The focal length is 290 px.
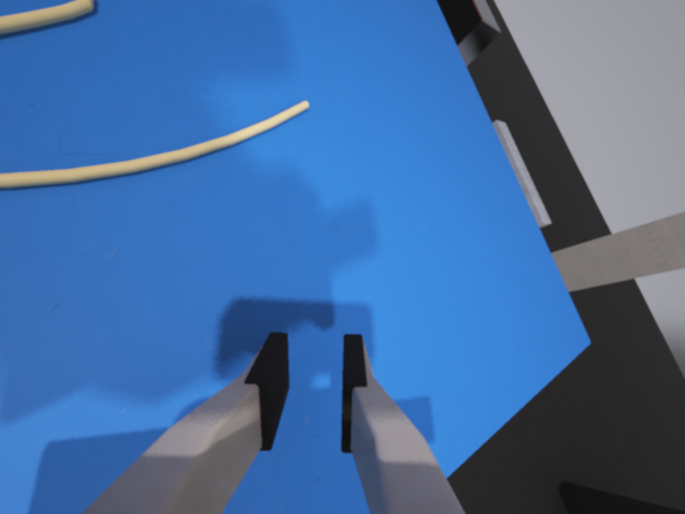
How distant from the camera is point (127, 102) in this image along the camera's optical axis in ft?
0.405

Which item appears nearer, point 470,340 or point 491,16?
point 470,340

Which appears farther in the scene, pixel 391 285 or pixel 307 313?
pixel 391 285

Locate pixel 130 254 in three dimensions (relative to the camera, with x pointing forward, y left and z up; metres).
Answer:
(0.106, 0.077, 0.001)

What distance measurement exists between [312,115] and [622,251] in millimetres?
1416

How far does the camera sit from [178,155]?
123 mm

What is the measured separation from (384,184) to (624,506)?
6.195ft

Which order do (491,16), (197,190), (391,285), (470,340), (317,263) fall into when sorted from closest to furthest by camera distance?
(197,190), (317,263), (391,285), (470,340), (491,16)

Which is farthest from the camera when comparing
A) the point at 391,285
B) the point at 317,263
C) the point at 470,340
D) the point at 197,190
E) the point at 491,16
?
the point at 491,16

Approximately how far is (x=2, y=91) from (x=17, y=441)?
0.373 feet

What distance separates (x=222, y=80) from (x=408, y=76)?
0.181m

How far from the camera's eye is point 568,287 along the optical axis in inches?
49.36

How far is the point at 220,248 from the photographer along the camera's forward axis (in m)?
0.124

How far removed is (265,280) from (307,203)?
1.96 inches

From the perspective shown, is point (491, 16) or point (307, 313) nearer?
point (307, 313)

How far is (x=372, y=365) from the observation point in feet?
0.476

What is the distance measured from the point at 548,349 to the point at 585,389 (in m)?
2.293

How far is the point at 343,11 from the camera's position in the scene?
24.2cm

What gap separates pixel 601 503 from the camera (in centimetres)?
128.7

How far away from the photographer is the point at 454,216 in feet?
0.752

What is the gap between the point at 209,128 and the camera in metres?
0.140

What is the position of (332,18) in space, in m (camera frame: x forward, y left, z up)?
(0.229, 0.008, 0.186)

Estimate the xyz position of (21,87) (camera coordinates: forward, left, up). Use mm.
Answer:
(105, 115, 61)
